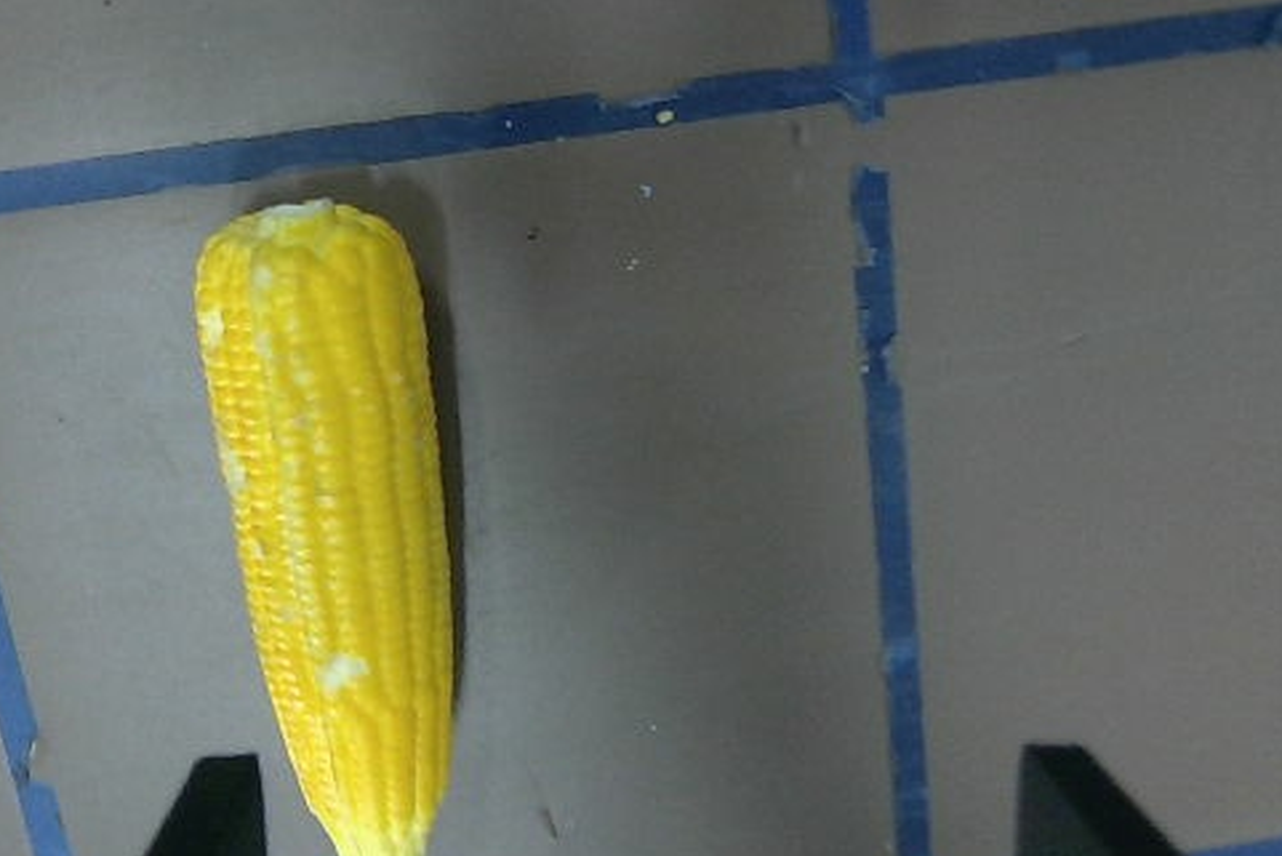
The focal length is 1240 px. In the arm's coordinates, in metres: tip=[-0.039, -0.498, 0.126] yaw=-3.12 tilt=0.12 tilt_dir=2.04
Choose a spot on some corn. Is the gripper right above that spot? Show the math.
Corn: pixel (310, 332)
Spot straight below the gripper: (554, 425)
Offset right in the picture ~ -0.053 m
Offset up in the picture ~ 0.037 m
Picture right, in the arm's axes = (cos(yaw), sin(yaw)) = (cos(-3.12), sin(-3.12)) = (-1.000, -0.022)
Picture up, in the arm's axes = (-sin(yaw), cos(yaw)) = (0.022, -1.000)
Move = offset right * picture right + offset up * picture up = -0.053 * (-1.000, -0.022) + 0.037 * (0.022, -1.000) = (0.054, -0.036) m
New position = tip + move = (-0.039, -0.498) + (0.054, -0.036) = (0.015, -0.534) m
Length of the move = sqrt(0.054**2 + (-0.036)**2) = 0.065 m
Lined up (within 0.02 m)? 0.065 >= 0.02, so no
